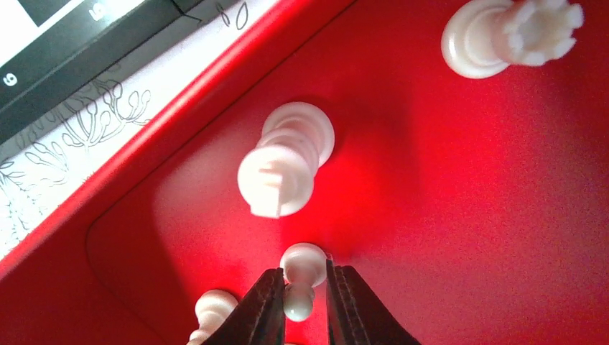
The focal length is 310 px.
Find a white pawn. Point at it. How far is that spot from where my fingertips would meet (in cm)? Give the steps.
Where the fingertips would meet: at (312, 285), depth ≈ 9.5 cm
White pawn: at (303, 259), depth ≈ 9.6 cm
Forward = object depth - fingertip depth = 9.6 - 9.5 = 0.1 cm
Right of the fingertips ≈ -0.3 cm
Down from the fingertips ≈ -0.8 cm
Distance = sqrt(forward^2 + right^2 + down^2) = sqrt(0.1^2 + (-0.3)^2 + (-0.8)^2) = 0.9 cm
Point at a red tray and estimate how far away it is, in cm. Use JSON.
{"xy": [457, 205], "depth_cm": 9.0}
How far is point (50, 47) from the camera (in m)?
0.074
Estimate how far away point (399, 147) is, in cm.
8.5
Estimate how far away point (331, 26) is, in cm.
7.5
